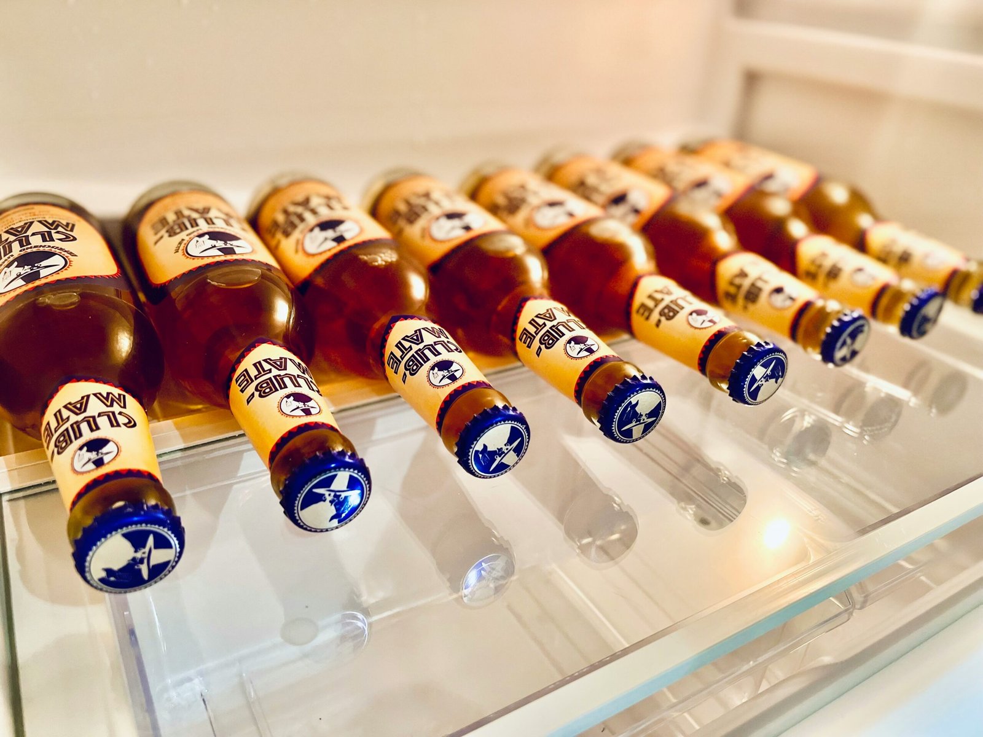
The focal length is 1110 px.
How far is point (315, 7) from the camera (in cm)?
54.7
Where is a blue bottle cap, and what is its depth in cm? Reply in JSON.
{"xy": [129, 548], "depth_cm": 32.9}
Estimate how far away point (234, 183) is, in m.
0.57
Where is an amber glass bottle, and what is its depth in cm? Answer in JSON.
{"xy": [244, 344], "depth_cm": 40.6}
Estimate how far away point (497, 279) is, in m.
0.47
